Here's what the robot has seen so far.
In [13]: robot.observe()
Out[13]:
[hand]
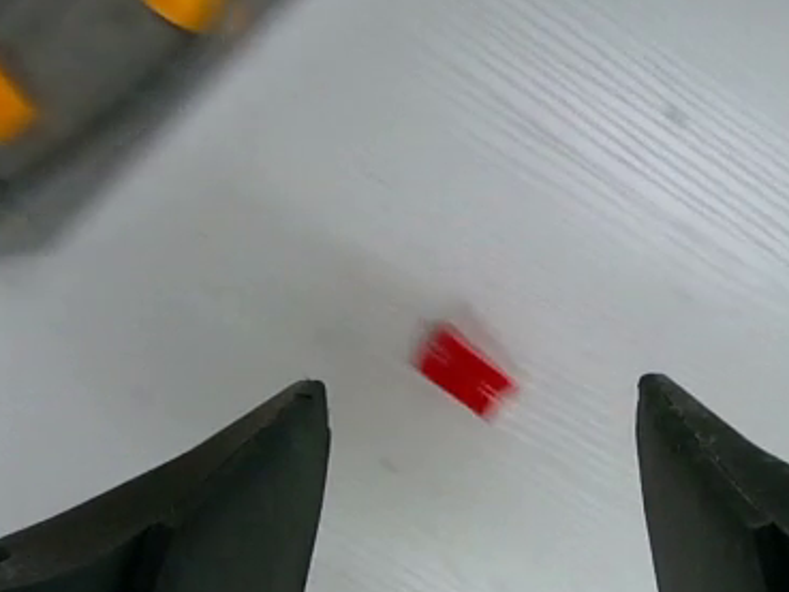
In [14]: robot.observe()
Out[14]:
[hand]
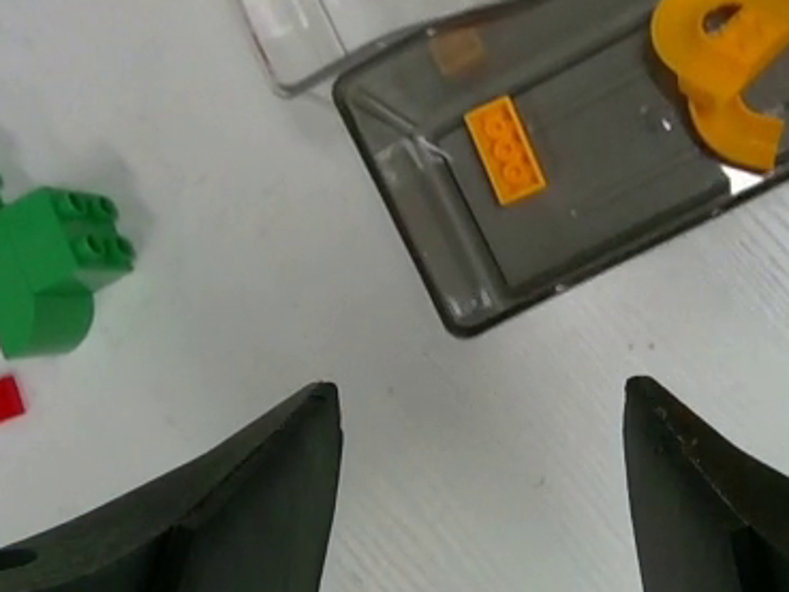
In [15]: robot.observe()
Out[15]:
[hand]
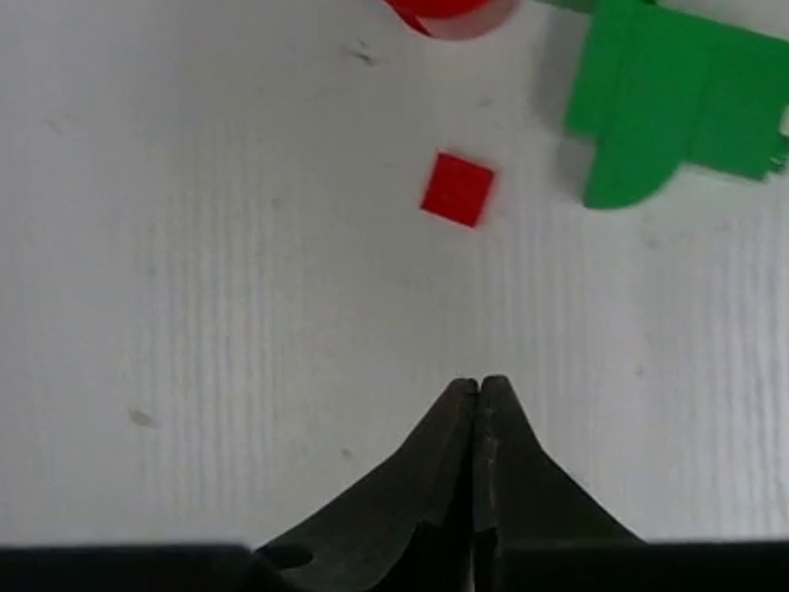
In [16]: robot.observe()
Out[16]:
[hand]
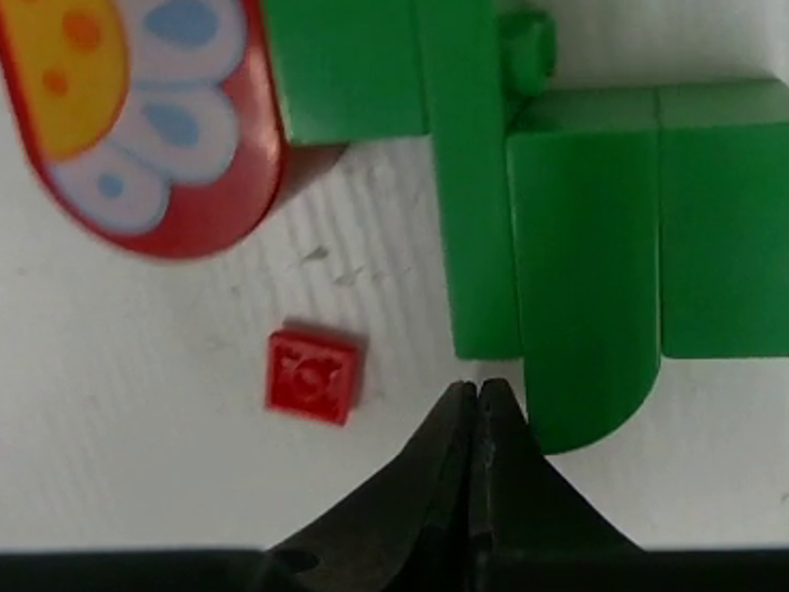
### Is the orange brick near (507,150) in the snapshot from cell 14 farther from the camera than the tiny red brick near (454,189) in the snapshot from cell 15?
Yes

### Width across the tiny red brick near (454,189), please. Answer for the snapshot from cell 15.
1.6 centimetres

